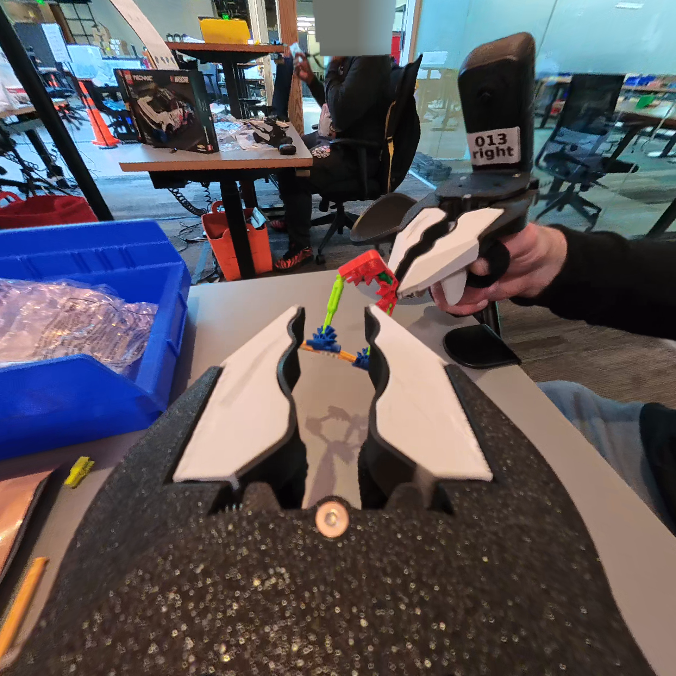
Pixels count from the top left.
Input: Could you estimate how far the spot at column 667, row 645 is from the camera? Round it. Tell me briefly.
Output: Close to 15 cm.
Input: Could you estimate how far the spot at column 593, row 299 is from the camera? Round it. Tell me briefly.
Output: Close to 29 cm.
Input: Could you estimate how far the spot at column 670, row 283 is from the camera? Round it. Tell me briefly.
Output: Close to 28 cm.
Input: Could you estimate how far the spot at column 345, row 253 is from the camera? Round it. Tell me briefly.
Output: Close to 196 cm.
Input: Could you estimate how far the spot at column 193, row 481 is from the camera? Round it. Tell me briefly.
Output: Close to 6 cm.
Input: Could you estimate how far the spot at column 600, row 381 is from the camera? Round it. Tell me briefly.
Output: Close to 118 cm.
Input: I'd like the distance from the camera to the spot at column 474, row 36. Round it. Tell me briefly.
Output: Looks like 220 cm.
